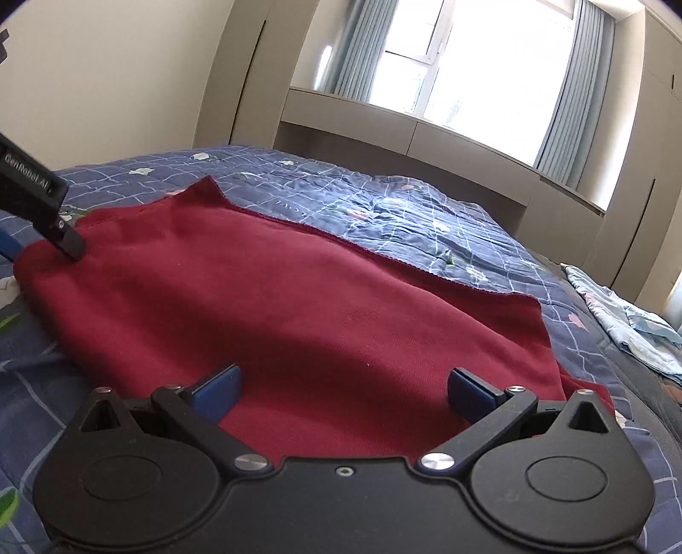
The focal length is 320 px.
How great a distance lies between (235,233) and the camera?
0.895 feet

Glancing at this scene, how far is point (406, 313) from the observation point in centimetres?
21.3

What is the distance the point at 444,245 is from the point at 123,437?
1.644ft

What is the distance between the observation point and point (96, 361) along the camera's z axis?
0.124 metres

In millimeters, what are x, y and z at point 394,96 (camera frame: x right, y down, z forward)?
(329, -1331, 1851)

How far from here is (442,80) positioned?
173.4cm

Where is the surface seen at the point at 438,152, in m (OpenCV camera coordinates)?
(0.467, -0.704, 1.441)

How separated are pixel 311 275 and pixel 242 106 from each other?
1756 mm

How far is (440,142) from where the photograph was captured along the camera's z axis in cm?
141.8

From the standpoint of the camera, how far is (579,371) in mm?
263

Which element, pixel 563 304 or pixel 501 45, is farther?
pixel 501 45

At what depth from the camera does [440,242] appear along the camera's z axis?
1.619 feet

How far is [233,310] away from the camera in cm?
17.7

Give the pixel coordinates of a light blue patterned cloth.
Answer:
(618, 320)

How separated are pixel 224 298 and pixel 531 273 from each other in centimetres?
52.6

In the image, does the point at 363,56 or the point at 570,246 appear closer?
the point at 570,246

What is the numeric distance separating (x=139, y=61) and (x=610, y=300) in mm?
2108
